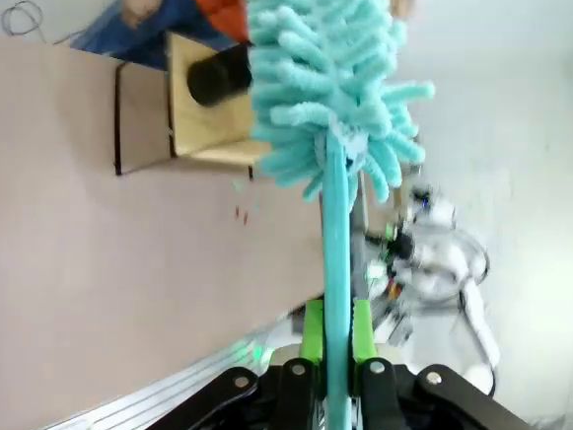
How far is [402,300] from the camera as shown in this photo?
267.6 cm

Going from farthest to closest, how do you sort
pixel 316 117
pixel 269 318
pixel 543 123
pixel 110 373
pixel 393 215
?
pixel 543 123
pixel 393 215
pixel 269 318
pixel 110 373
pixel 316 117

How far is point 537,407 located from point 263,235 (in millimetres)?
3930

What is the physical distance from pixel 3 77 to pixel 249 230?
660mm

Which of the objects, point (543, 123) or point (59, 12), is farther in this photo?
point (543, 123)

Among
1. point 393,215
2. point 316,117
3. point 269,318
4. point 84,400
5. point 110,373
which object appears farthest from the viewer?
point 393,215

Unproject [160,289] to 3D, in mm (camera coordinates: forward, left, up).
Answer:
(642, 241, -140)

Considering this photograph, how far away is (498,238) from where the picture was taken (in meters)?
3.147

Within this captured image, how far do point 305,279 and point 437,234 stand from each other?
1.231m

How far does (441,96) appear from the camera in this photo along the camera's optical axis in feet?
10.929

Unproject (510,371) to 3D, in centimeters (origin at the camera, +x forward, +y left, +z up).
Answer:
(303.0, -239.2, -165.3)

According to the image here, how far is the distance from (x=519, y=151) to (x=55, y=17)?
3760 millimetres

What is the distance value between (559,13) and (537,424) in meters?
4.012

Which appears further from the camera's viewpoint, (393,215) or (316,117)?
(393,215)

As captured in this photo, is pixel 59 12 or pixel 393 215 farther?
pixel 393 215

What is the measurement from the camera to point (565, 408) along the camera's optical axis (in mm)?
2601

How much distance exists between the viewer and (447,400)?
80mm

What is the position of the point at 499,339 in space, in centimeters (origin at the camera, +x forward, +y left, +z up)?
(312.5, -223.4, -129.4)

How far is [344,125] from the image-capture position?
135 mm

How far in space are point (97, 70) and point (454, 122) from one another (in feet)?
11.469

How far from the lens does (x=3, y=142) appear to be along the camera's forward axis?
1.302 ft

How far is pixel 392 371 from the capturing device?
0.307 feet

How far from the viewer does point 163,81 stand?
0.684m
